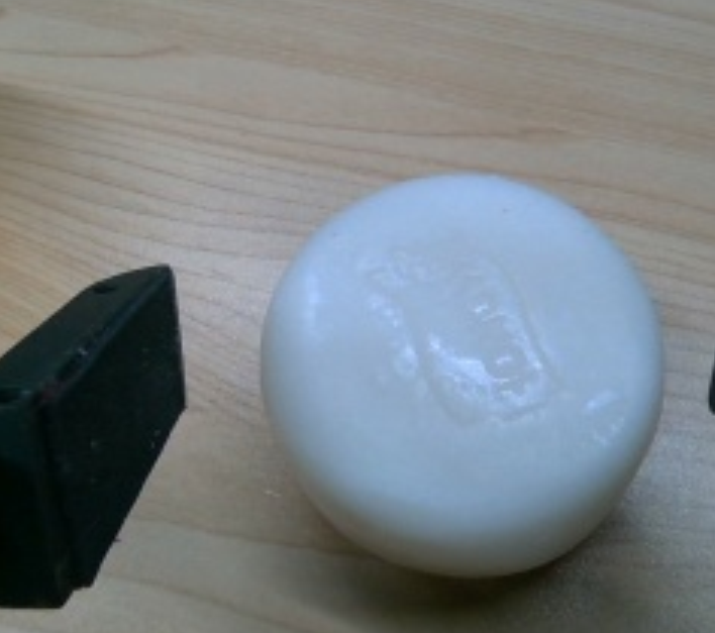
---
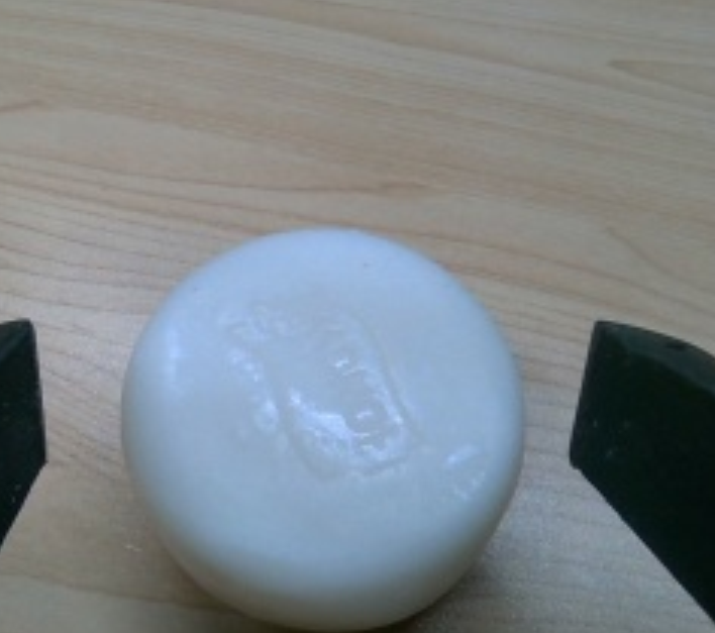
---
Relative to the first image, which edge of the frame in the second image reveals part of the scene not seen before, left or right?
Right
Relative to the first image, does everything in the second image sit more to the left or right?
Left
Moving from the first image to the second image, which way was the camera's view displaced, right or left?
Right
